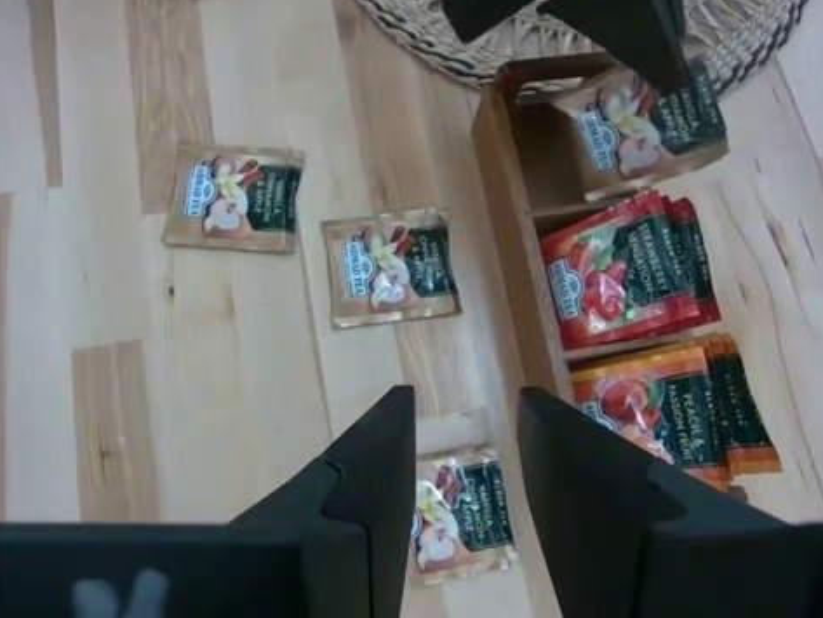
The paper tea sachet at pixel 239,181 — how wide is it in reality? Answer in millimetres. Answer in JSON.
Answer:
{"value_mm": 71}
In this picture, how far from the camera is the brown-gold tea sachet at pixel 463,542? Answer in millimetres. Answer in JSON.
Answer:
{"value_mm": 297}
